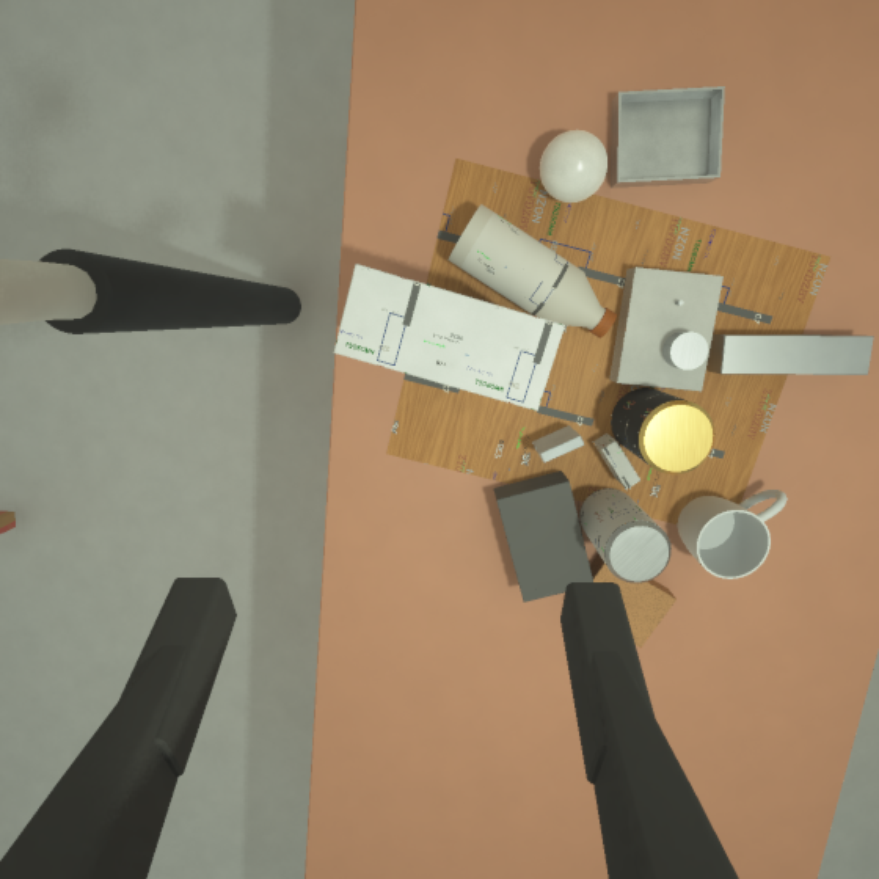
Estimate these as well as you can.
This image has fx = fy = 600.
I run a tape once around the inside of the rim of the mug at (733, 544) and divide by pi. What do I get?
7 centimetres

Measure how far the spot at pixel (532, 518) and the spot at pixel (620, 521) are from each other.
10 centimetres

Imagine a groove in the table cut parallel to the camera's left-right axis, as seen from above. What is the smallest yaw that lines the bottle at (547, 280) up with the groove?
32°

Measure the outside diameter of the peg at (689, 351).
4 centimetres

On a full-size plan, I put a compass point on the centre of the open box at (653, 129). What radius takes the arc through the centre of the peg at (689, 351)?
22 centimetres

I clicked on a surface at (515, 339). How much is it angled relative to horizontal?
0°

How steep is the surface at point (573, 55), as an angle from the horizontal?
0°

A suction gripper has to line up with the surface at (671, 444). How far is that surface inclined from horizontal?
0°

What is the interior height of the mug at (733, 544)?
7 centimetres

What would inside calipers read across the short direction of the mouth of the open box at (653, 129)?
8 centimetres

